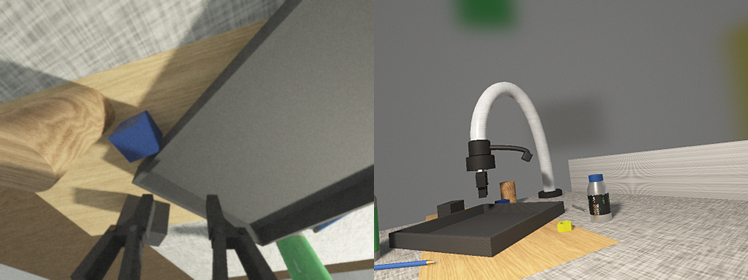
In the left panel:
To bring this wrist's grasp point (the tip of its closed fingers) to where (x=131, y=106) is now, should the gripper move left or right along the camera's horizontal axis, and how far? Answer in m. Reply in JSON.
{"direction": "left", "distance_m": 0.049}

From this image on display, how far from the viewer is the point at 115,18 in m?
0.11

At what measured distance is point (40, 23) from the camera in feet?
0.36

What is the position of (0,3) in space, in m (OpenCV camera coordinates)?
(-0.134, -0.099, 0.103)

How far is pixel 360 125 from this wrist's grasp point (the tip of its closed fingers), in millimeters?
204

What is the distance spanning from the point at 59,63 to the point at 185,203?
0.642ft

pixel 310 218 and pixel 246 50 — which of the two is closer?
pixel 246 50

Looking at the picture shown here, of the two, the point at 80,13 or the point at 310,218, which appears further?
the point at 310,218

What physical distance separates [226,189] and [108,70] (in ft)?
0.66

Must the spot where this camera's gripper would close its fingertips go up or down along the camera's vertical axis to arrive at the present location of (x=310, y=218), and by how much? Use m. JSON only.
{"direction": "down", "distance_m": 0.064}

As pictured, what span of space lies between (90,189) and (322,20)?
31.1cm

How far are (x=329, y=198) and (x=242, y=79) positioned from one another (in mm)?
235

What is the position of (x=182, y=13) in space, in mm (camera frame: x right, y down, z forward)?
(-4, -94, 106)

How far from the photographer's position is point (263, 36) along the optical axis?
97 mm

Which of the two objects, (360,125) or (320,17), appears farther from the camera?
(360,125)

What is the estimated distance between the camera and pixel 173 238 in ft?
0.98

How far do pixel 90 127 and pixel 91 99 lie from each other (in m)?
0.03

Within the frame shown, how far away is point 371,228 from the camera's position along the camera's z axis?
0.898ft

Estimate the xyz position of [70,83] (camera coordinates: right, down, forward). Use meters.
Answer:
(-0.107, -0.052, 0.132)

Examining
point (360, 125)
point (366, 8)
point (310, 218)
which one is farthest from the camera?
point (310, 218)

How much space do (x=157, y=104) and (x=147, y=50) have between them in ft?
0.15

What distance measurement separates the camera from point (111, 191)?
0.22 metres

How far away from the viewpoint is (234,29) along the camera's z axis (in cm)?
11.1

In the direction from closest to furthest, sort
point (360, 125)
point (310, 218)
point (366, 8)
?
point (366, 8)
point (360, 125)
point (310, 218)

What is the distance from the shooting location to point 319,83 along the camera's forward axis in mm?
129

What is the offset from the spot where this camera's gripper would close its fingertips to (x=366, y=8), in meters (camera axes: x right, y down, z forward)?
(0.134, -0.151, -0.034)

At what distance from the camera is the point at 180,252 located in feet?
1.10
